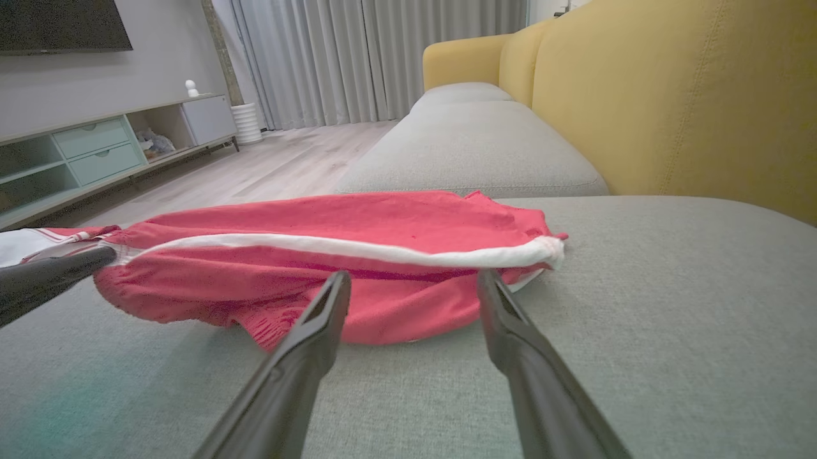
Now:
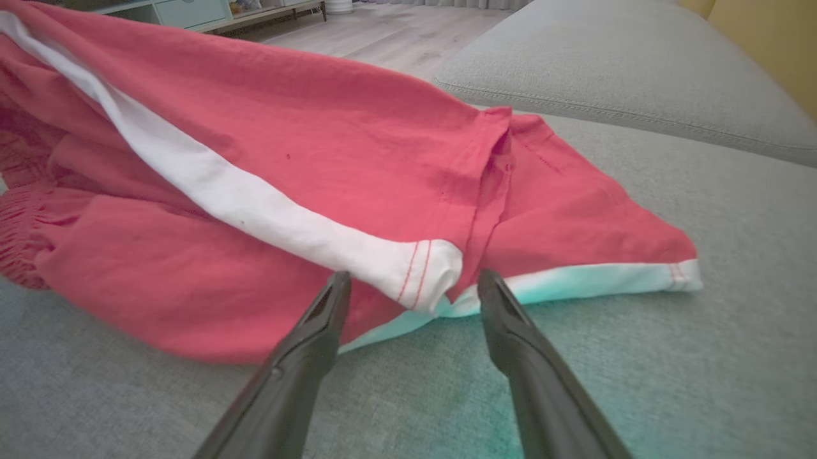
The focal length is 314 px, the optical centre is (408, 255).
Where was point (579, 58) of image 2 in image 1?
[432, 159]
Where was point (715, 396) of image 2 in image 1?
[474, 323]
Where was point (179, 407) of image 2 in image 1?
[193, 412]
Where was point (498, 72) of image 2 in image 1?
[379, 178]
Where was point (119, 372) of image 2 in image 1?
[148, 409]
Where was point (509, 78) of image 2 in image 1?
[387, 181]
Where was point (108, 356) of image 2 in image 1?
[137, 404]
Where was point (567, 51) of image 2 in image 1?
[425, 155]
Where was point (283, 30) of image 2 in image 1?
[198, 165]
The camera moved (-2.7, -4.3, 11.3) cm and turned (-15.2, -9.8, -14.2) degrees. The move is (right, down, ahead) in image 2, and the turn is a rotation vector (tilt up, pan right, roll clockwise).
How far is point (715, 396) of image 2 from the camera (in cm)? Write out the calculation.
In image 1: (474, 323)
Lens distortion: too large to triangulate
Estimated depth ≈ 10.1 cm
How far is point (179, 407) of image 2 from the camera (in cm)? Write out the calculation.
In image 1: (193, 412)
Lens distortion: small
Corrected for the turn = (193, 412) rotated by (15.2, 9.8, 14.2) degrees = (258, 268)
Shift in y = 268 - 407 = -139 px
Pixels from centre = 268 - 255 = 13 px
Depth = (focal length * move down - pixels from centre * move ahead) / shift = (314 * (-4.3) - 13 * 11.3) / (-139) = (-1350.2 - 146.9) / (-139) = -1497.1 / (-139) = 10.8 cm
